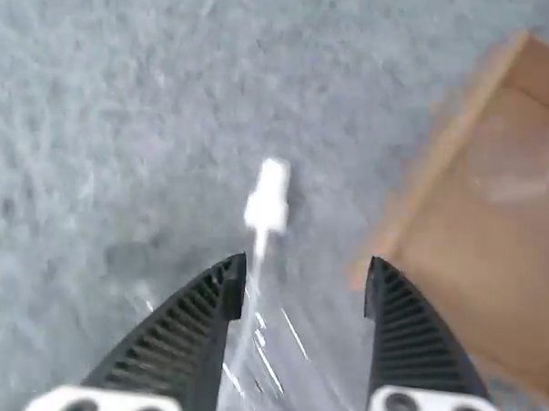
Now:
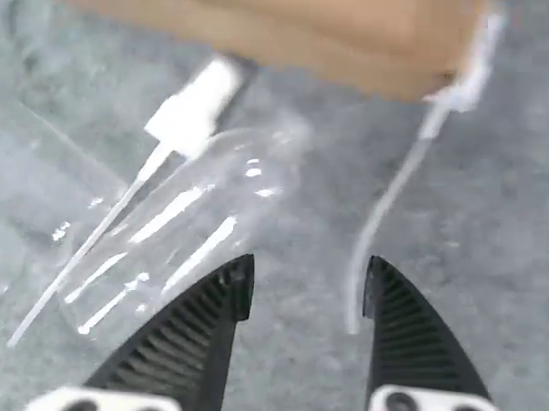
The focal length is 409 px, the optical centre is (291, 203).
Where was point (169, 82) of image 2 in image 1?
hidden
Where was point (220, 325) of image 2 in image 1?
on the gripper
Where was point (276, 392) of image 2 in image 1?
out of view
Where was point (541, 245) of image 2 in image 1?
out of view
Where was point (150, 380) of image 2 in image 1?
on the gripper
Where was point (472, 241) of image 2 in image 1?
out of view
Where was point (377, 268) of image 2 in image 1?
on the gripper
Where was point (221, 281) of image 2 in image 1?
on the gripper
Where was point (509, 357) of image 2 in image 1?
out of view
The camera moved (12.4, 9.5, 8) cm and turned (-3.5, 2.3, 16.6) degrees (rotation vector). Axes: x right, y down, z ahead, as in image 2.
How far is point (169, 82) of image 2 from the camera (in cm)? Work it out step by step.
Same point in image 1: hidden, so can't triangulate
Estimated depth ≈ 18.6 cm
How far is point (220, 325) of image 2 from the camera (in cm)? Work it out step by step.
Same point in image 1: it moves with the camera, so can't triangulate
Estimated depth ≈ 10.3 cm
